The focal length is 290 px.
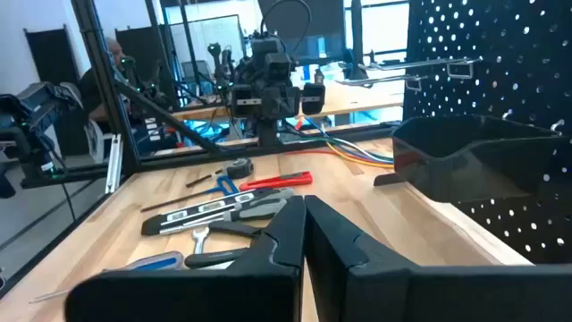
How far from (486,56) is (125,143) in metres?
0.73

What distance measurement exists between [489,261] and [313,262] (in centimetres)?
33.4

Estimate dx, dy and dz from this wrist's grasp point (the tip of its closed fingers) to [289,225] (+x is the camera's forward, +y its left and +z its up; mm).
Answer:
(-30, 9, 1)

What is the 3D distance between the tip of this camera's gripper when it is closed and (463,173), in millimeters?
186

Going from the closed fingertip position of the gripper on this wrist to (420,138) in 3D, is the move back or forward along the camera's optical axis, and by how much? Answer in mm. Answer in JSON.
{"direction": "forward", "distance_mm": 196}

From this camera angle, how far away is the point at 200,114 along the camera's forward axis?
1.93 meters

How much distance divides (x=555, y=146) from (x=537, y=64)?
0.253 feet

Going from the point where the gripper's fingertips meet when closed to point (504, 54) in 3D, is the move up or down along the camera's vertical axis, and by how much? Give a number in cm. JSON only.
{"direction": "up", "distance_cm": 12.4}

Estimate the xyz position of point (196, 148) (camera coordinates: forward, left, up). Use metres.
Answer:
(0.820, 0.249, 0.030)

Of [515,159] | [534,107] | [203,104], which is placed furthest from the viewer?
[203,104]

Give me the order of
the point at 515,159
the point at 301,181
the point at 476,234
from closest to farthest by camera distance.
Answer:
the point at 515,159 < the point at 476,234 < the point at 301,181

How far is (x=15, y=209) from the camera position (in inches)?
92.21

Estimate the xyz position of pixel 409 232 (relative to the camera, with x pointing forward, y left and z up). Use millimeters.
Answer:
(390, -168, -98)

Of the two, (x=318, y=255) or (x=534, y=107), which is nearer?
(x=318, y=255)

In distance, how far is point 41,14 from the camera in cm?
305.0

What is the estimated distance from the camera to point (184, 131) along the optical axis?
724 mm

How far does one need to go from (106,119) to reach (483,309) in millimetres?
832

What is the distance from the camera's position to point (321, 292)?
80 millimetres

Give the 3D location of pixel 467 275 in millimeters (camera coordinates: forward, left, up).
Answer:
(35, -22, -14)

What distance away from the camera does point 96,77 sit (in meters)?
0.65

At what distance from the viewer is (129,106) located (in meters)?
0.74

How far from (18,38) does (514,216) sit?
4086mm

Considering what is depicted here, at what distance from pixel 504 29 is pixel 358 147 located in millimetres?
436

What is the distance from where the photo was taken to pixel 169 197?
0.58 meters

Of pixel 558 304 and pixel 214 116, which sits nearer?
pixel 558 304

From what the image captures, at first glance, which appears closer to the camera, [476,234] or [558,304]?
[558,304]

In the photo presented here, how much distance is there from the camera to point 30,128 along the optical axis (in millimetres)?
672
